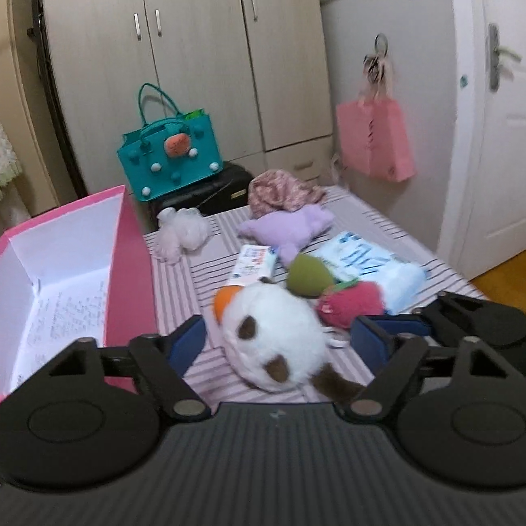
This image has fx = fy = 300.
If this photo were flipped vertically, which side would the teal bag at [170, 154] be on, right or left?
[a] right
[b] left
b
If a second camera were placed far out along the first camera's view direction, facing back at it, which object would it see as more distant, the purple plush at [287, 229] or the pink fluffy ball?
[a] the purple plush
[b] the pink fluffy ball
b
If this photo were flipped horizontally, left to right, would the pale fluffy toy be on the left or right side of the pink fluffy ball?
[a] left
[b] right
b
If the camera focused exactly on the pink fluffy ball, would the purple plush at [287, 229] be blurred because it lies behind the focus or in front of the focus?
[a] behind the focus
[b] in front of the focus
a
Is it false that the blue wipes pack at [378, 263] sits left of the photo's centre?
[a] yes
[b] no
a
Project the centers of the blue wipes pack at [378, 263] and the small tissue pack at [255, 263] onto the image's horizontal axis. Which end of the resulting interval, right or left, comes from the blue wipes pack at [378, 263]?
[a] right
[b] left
a
